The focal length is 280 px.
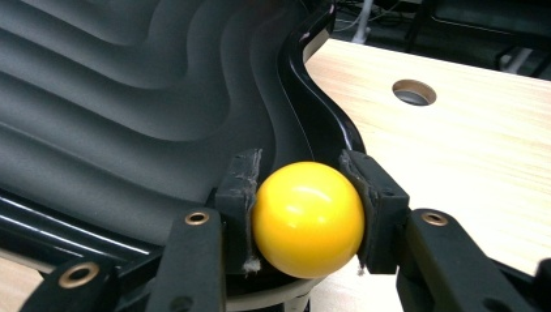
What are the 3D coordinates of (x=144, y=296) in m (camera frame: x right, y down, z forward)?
(-0.029, 0.031, 0.062)

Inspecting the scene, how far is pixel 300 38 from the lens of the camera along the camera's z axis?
0.612ft

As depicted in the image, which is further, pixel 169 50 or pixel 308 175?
pixel 169 50

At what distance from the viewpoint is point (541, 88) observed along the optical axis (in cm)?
34.0

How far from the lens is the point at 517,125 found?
0.973ft

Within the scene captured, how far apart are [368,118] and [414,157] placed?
0.205 ft

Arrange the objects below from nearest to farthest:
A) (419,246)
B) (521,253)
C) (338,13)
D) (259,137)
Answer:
(419,246), (259,137), (521,253), (338,13)

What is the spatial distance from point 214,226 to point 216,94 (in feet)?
0.291

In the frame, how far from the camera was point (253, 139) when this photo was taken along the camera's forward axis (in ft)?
0.431

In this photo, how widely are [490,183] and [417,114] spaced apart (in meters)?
0.097

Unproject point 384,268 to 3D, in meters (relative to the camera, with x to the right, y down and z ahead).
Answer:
(0.030, 0.031, 0.078)

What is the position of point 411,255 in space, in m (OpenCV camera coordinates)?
(0.033, 0.024, 0.069)

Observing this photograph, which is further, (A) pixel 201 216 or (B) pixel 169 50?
(B) pixel 169 50

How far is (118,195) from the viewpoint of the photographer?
0.288 ft

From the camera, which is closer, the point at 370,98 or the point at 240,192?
the point at 240,192

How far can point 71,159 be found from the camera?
0.289 ft

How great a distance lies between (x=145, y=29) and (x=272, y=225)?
0.126 meters

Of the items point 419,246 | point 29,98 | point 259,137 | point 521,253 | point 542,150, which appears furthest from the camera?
point 542,150

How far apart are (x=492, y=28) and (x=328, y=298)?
1108mm

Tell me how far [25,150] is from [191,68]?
0.080 m

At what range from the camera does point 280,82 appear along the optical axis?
6.66 inches

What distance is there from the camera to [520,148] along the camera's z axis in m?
0.277

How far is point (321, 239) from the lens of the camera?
0.241 ft
